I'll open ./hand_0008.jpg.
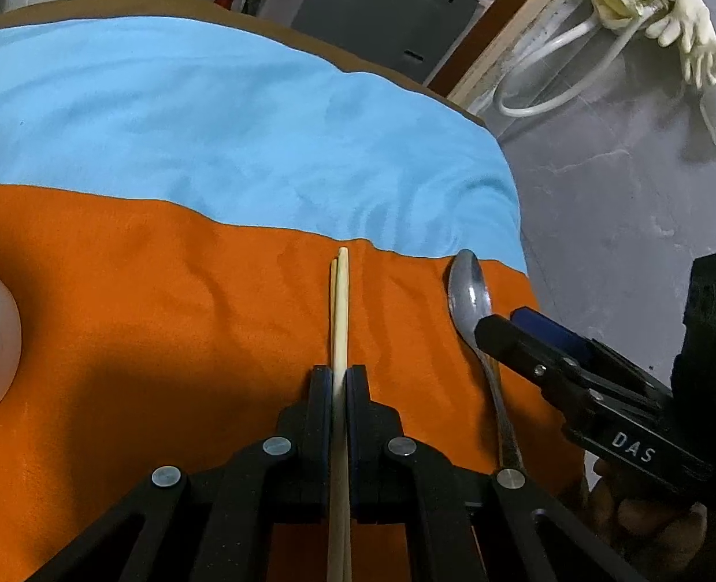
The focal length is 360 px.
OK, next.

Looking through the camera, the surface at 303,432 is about 3.4 inches away.
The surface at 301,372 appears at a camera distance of 4.9 inches.
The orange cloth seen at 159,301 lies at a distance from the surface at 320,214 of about 3.4 inches.
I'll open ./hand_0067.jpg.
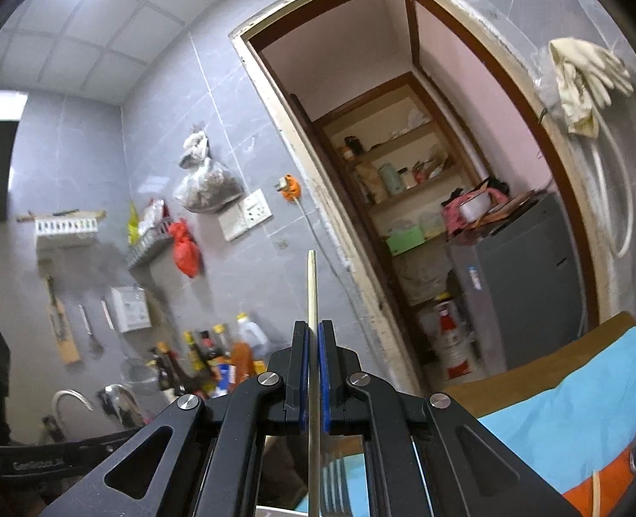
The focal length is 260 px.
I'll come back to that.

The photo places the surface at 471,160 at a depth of 58.2 inches.
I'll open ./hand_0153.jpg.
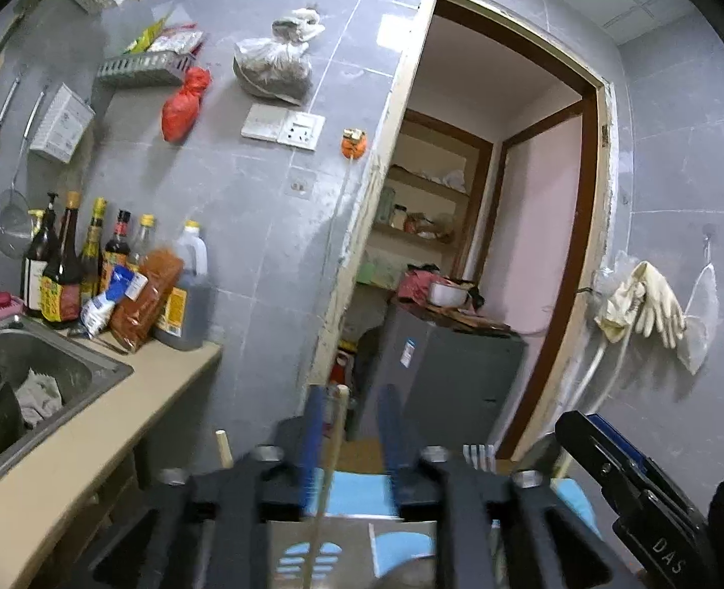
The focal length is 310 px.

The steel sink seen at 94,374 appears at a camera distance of 12.9 inches.
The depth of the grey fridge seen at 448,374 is 43.4 inches.
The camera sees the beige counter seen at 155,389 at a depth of 14.6 inches.
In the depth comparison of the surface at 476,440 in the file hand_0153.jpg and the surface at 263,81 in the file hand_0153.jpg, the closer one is the surface at 263,81 in the file hand_0153.jpg.
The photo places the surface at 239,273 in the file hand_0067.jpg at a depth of 29.0 inches.
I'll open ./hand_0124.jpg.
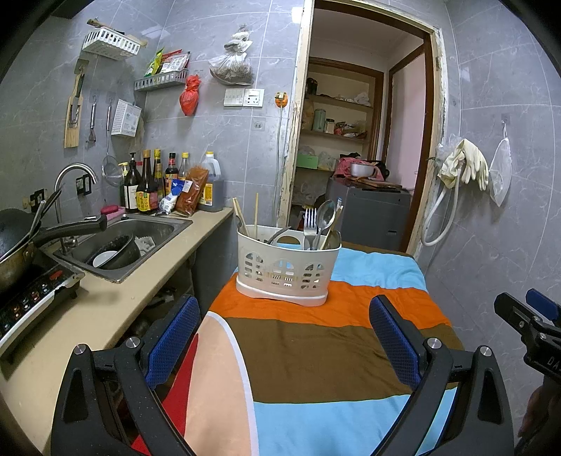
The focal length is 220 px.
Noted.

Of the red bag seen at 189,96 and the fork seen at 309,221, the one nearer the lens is the fork.
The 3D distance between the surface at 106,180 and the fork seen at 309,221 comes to 33.7 inches.
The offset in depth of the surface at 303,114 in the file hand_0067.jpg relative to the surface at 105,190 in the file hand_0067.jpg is 20.9 inches.
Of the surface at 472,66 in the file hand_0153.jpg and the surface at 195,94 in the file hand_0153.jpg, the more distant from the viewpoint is the surface at 472,66 in the file hand_0153.jpg.
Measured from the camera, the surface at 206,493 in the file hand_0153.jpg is 2.5 inches away.
